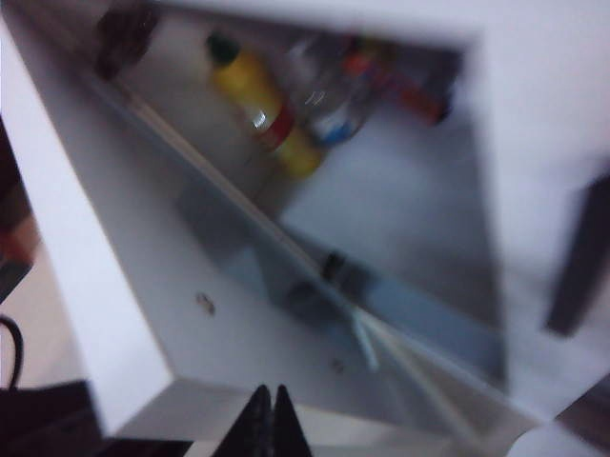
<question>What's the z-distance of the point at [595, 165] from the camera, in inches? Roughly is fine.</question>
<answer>I'd say 4 in.</answer>
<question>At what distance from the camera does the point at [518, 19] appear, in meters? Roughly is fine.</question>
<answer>0.09 m, roughly.</answer>
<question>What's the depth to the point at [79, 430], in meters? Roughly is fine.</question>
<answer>It's roughly 0.15 m from the lens.</answer>
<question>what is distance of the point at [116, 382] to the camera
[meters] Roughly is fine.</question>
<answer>It's 0.12 m away.</answer>
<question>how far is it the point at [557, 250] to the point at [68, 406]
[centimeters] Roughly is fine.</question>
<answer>About 18 cm apart.</answer>
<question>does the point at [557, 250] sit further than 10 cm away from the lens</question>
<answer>Yes.</answer>
